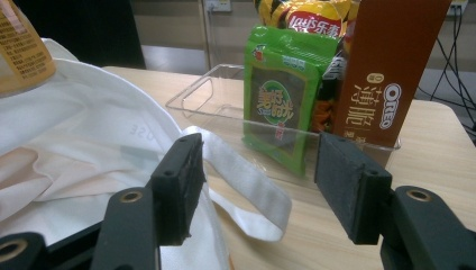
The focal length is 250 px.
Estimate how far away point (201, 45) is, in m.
1.713
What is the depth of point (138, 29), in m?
1.852
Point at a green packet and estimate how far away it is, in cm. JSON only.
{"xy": [287, 54], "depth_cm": 24.0}
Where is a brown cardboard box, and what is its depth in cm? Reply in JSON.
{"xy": [397, 25], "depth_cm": 16.7}
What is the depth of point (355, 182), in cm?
7.3
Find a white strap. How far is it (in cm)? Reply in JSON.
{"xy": [263, 226], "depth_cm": 22.6}
